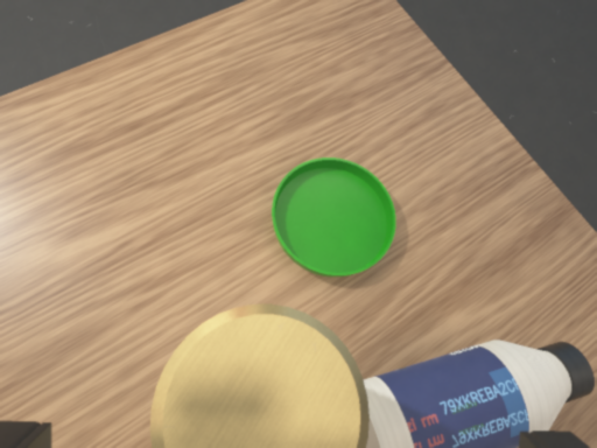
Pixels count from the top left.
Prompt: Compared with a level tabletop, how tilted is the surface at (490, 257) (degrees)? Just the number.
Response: 0

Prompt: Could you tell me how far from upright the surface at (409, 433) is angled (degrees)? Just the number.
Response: 89

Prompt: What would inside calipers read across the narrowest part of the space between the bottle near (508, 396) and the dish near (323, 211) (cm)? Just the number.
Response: 5.8

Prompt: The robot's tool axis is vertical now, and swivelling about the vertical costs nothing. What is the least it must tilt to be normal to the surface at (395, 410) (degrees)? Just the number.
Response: 24

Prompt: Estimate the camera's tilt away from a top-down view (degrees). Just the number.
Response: 22

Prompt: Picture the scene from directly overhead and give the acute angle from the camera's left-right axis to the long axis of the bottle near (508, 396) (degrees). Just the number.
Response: 16

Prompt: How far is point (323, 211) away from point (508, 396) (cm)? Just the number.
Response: 14.3

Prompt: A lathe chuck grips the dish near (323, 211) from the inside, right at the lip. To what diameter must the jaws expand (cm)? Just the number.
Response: 7.5

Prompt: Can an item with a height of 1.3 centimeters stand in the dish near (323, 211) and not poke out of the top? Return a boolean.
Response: False

